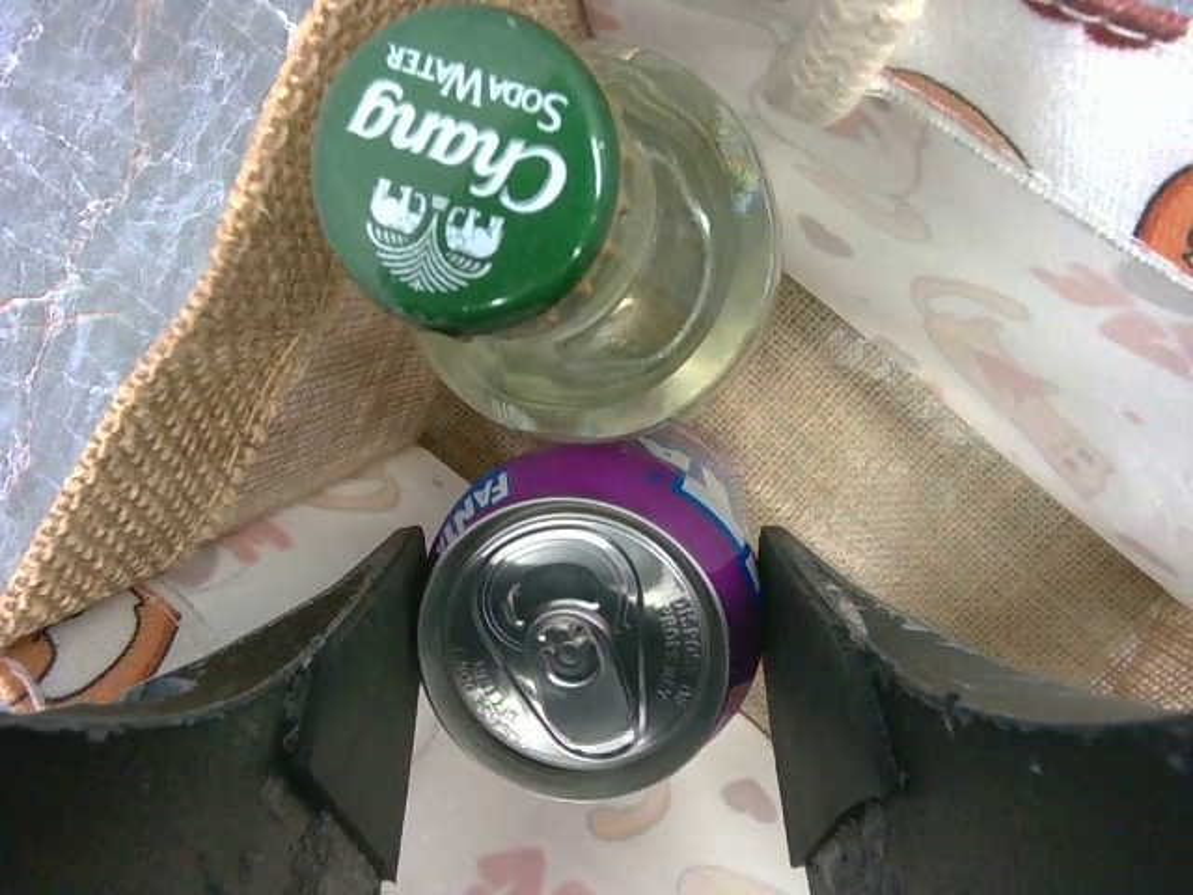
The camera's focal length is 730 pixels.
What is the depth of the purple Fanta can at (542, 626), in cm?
12.1
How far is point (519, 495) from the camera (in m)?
0.117
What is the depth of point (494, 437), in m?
0.228
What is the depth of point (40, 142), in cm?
24.5
